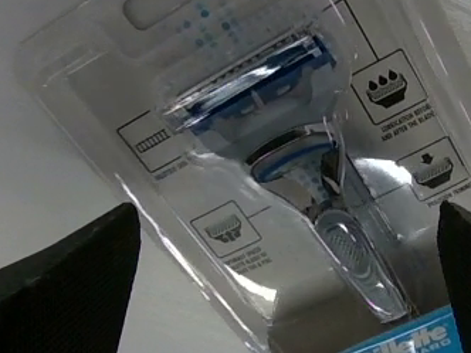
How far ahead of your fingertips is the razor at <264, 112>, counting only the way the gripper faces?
That'd be 1.7cm.
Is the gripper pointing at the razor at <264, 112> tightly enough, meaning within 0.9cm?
no
